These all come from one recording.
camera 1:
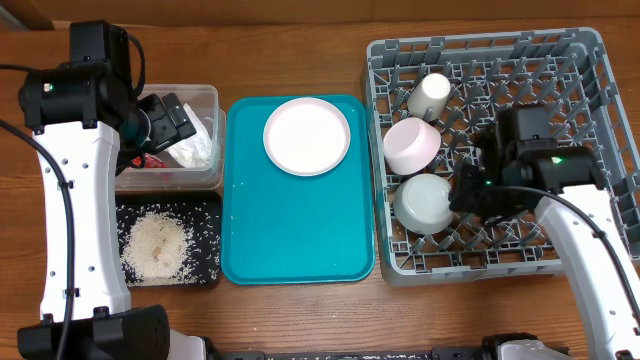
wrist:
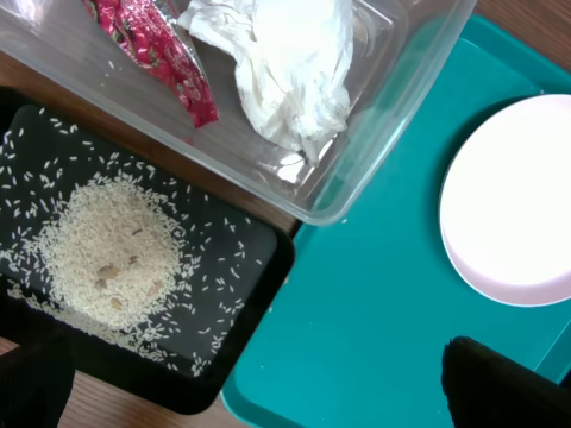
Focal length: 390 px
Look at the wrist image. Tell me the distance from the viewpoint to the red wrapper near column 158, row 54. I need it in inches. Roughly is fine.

11 inches

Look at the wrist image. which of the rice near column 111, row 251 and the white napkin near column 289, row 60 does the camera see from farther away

The rice

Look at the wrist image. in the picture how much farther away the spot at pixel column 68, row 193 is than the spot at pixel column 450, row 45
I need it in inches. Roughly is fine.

3 inches

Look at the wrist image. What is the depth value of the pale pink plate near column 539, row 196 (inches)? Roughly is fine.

15 inches

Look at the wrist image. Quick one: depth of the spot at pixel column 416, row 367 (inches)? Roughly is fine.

15 inches

